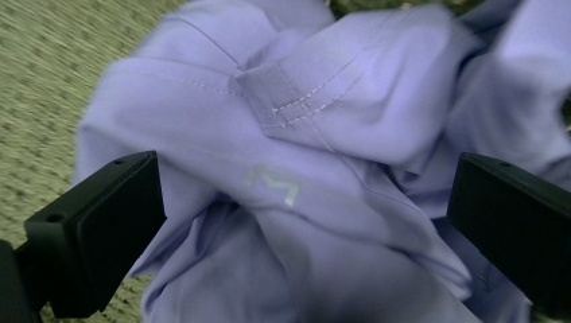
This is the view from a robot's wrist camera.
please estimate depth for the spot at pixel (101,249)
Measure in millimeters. 63
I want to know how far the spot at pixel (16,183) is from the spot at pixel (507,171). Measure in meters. 0.264
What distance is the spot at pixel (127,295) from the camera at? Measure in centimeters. 19.0
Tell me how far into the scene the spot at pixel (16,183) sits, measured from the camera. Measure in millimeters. 193
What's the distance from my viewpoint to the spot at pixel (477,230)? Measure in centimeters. 8.1
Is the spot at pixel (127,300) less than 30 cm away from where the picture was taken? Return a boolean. true
